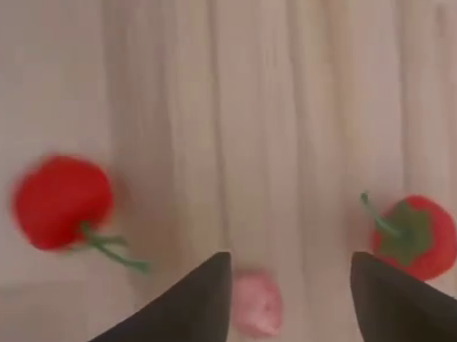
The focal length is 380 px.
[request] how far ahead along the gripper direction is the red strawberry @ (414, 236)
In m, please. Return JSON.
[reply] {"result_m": 0.059}
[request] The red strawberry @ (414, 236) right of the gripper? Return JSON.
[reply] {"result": true}
